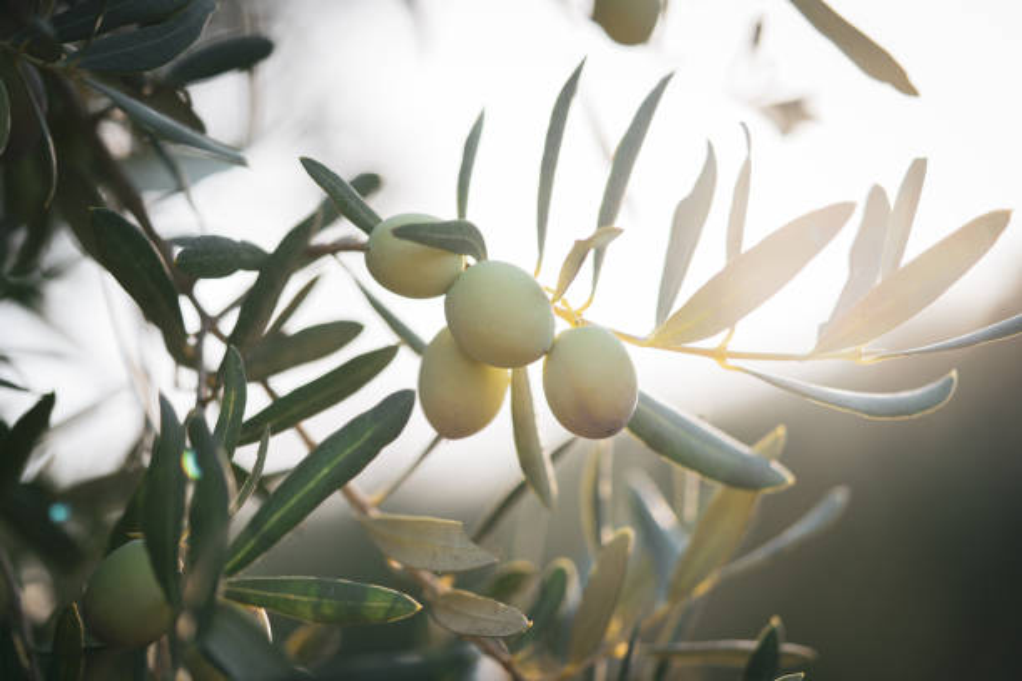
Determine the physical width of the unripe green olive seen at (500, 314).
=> ~0.9 inches
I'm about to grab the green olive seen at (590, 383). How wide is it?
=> ~0.7 inches
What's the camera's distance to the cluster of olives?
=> ~7.4 inches
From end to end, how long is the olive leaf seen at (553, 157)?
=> ~1.7 inches
